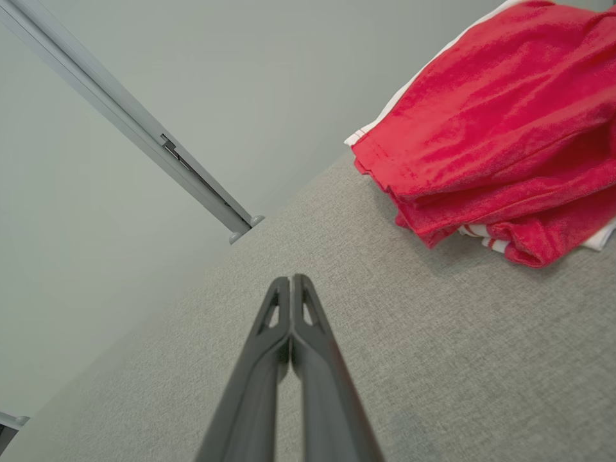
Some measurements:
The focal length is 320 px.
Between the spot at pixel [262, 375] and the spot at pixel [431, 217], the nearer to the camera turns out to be the spot at pixel [262, 375].
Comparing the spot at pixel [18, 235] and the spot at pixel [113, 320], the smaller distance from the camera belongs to the spot at pixel [18, 235].
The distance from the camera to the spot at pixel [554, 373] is 0.13 m.
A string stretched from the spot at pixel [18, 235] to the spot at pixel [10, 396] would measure 0.55 m.
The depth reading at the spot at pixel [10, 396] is 0.82 m.
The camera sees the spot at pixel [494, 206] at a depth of 0.16 m.
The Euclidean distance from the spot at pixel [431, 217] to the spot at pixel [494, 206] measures 0.03 m.
